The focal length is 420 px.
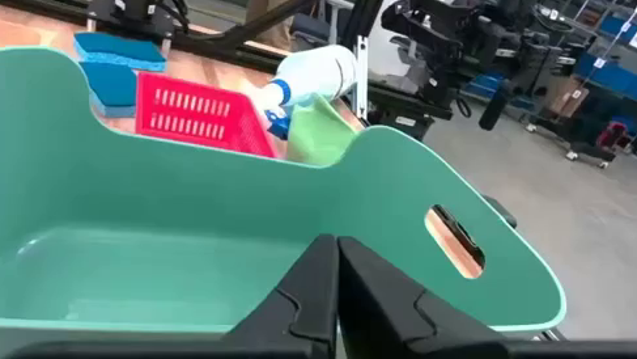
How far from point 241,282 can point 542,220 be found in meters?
3.087

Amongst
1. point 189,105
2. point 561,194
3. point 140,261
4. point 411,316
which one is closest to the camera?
point 411,316

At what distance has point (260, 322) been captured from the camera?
2.43 inches

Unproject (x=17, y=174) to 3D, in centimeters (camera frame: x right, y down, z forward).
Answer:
(-16.9, -0.3, 22.8)

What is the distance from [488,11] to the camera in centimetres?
81.3

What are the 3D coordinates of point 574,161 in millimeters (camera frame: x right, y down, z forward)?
(2718, -186, 4584)

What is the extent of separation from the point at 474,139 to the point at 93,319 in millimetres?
4124

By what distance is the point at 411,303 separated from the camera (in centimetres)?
6.9

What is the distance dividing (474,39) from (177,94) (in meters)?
0.619

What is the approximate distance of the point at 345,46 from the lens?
765 mm

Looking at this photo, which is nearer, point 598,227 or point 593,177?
point 598,227

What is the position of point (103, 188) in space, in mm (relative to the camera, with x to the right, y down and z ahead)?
(-141, 6, 271)

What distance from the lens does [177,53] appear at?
66.2cm

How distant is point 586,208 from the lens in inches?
136.70

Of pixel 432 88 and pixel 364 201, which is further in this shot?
pixel 432 88

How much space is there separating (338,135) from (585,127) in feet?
18.092

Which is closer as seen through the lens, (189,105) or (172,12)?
(189,105)

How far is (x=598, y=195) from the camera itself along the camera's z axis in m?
3.851

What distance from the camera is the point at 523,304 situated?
21.4 centimetres

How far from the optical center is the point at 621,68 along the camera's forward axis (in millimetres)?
4737

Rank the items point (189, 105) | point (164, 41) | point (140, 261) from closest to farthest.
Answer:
1. point (140, 261)
2. point (189, 105)
3. point (164, 41)

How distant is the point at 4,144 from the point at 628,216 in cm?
443.0

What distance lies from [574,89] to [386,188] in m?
5.362
